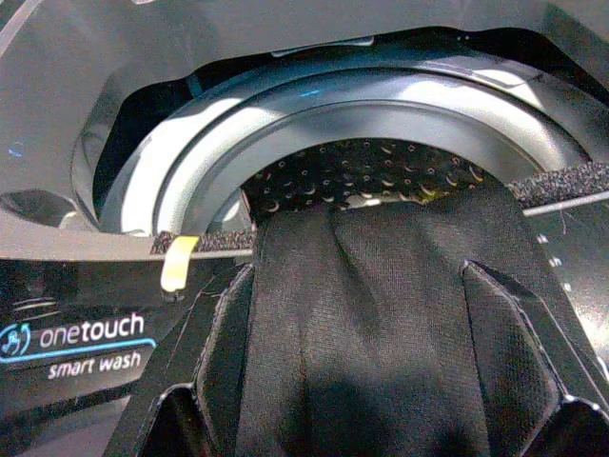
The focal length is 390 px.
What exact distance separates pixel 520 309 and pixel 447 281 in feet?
0.08

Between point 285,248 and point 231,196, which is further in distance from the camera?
point 231,196

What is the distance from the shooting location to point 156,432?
6.3 centimetres

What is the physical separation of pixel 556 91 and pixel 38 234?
425 millimetres

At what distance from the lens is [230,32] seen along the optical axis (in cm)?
34.8

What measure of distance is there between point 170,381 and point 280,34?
1.163 feet

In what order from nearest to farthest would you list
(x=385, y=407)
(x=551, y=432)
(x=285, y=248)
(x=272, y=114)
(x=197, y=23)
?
(x=551, y=432) < (x=385, y=407) < (x=285, y=248) < (x=197, y=23) < (x=272, y=114)

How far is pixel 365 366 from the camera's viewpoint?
95 millimetres

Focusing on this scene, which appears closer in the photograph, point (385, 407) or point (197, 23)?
point (385, 407)

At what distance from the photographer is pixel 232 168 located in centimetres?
44.5

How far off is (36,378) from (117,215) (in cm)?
22.9

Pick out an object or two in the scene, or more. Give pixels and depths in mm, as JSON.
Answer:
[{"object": "drum", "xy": [381, 171], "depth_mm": 587}]

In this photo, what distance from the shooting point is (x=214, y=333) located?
84 millimetres

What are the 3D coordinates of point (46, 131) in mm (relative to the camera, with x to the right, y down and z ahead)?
(-165, -60, 244)

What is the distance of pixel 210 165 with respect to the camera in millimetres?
412

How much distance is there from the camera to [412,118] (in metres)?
0.46

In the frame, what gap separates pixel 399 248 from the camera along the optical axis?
0.379ft

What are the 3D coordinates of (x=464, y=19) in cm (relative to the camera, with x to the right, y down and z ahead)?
(14.8, -19.2, 35.5)
